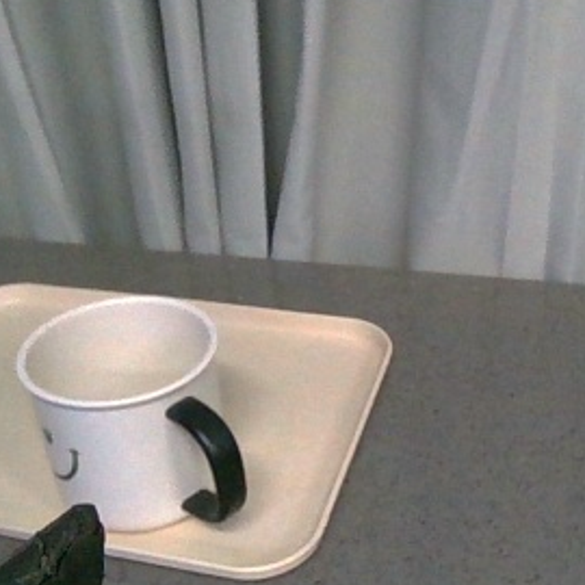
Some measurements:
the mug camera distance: 46.1 cm
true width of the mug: 8.3 cm
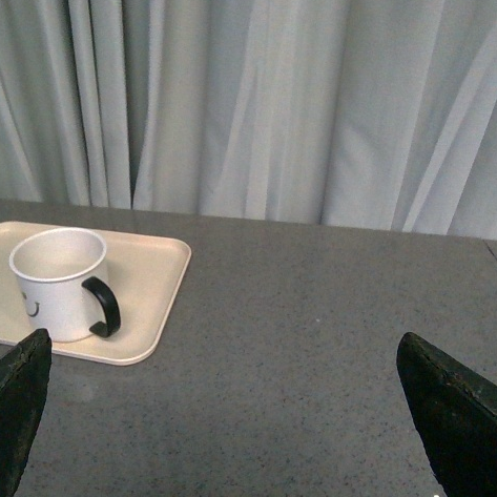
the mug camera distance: 46.1 cm
